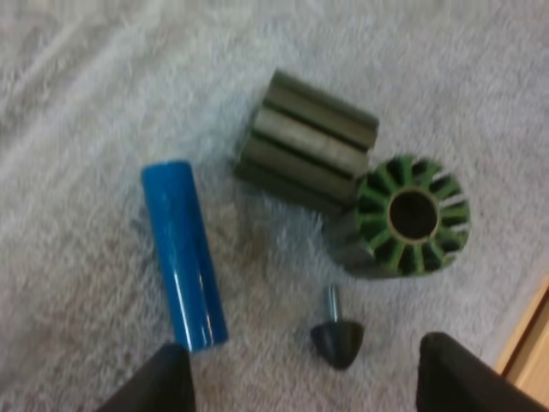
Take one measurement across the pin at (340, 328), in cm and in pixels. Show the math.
Real size ≈ 1.5 cm
Edge pixels: (323, 322), (363, 336)
Apparent size = √((363 - 323)² + (336 - 322)²) = 42 px
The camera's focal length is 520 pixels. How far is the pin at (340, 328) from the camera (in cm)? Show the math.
Depth = focal length × real size / apparent size = 520 × 1.5 / 42 = 18.6 cm
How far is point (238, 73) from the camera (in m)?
0.21
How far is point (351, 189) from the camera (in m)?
0.18
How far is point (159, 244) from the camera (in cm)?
18.1
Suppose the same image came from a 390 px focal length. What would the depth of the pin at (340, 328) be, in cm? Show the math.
Depth = focal length × real size / apparent size = 390 × 1.5 / 42 = 13.9 cm
